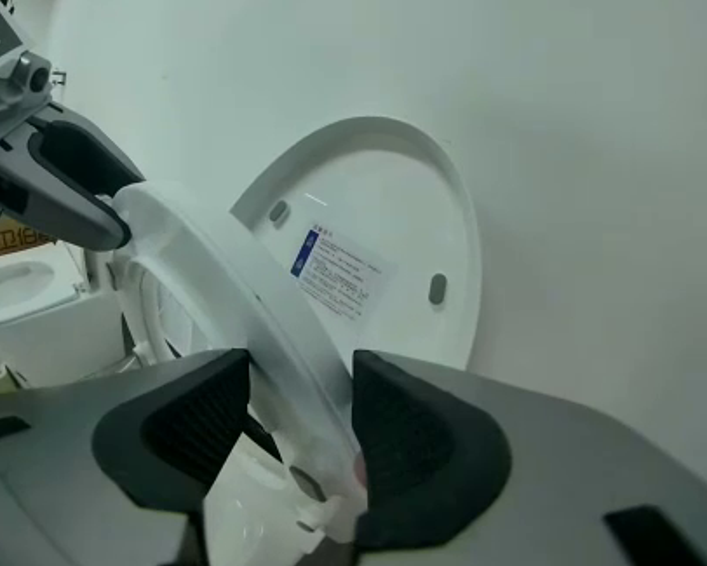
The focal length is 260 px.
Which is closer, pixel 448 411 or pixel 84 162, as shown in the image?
pixel 448 411

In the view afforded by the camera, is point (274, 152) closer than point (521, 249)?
No

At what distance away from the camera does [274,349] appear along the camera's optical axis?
4.09 inches

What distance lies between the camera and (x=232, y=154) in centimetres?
49.4

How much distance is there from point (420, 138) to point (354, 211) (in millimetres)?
139

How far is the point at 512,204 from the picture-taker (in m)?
0.36

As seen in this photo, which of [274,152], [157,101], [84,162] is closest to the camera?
[84,162]

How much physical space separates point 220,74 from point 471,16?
53.4 cm

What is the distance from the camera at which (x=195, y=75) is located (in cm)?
45.7

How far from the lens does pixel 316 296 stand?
0.42m

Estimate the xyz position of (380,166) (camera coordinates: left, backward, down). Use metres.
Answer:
(-0.044, -0.363, -0.167)

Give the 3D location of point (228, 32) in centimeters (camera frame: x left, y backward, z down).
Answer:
(26.6, -39.0, -57.1)

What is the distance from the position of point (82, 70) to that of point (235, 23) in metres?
1.36

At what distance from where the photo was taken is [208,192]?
55.1 centimetres

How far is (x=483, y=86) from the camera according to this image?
31.0 cm

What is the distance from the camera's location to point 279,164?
359 millimetres

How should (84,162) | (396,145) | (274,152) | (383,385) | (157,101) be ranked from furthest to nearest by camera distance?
(157,101)
(274,152)
(396,145)
(84,162)
(383,385)

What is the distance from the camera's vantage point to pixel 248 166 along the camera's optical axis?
0.49 meters

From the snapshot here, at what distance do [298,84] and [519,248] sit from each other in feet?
1.54

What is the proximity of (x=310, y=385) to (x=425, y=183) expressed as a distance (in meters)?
0.32

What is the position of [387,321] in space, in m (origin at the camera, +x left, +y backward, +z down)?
(-0.049, -0.387, 0.055)

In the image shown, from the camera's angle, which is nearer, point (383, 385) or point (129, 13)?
point (383, 385)

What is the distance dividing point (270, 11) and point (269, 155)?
12.77 inches
